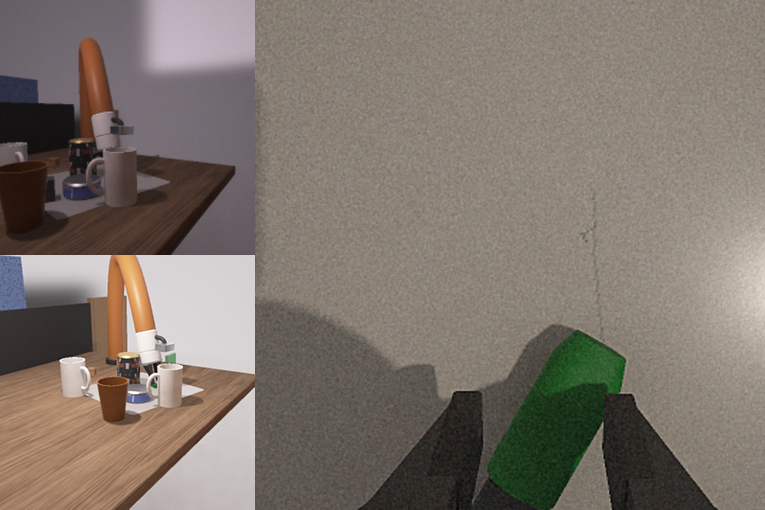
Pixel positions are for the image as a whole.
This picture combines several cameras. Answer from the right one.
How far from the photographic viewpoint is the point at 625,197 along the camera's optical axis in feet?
0.398

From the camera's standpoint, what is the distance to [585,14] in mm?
122

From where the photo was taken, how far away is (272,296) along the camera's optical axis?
12.6 centimetres

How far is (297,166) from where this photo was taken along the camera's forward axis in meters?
0.125

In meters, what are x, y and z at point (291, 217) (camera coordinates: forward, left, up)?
(0.125, 0.049, 0.008)

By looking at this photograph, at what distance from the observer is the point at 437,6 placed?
12.3cm

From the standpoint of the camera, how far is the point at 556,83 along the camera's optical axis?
122 mm

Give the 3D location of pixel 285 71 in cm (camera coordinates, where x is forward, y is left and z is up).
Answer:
(12.5, 5.0, 4.1)

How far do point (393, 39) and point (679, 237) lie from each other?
78 millimetres

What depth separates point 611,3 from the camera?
4.77 inches

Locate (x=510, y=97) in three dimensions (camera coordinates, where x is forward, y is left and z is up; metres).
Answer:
(0.123, 0.000, 0.036)

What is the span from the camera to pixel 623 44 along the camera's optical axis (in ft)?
0.397

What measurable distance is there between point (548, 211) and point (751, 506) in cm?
8.2

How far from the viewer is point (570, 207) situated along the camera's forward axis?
0.400 feet

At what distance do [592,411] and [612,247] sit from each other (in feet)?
0.119
